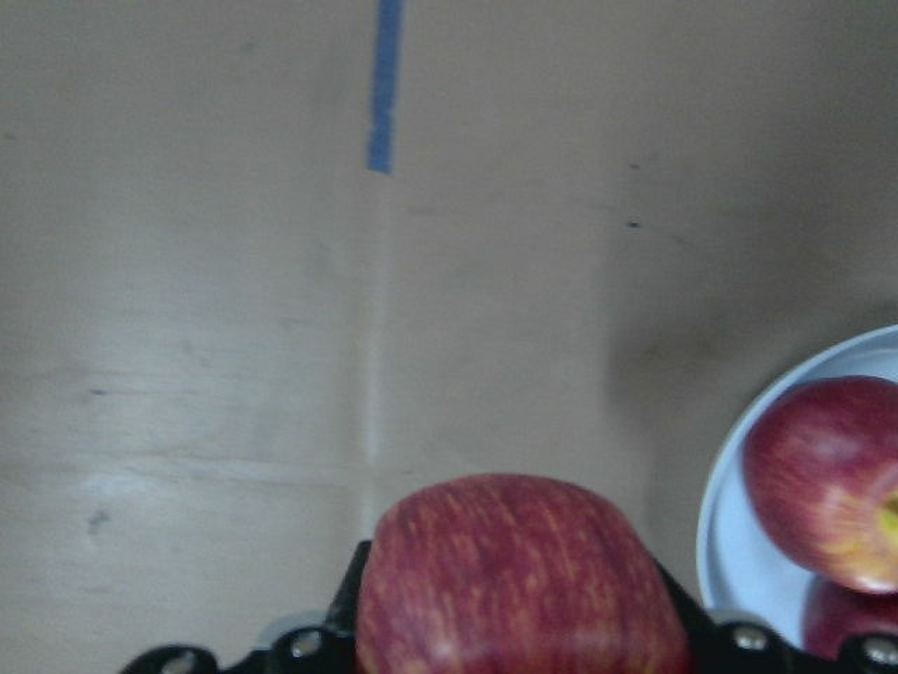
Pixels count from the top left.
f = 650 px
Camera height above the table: 27.5 centimeters
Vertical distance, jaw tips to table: 12.8 centimeters
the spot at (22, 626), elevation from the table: 0.0 centimeters
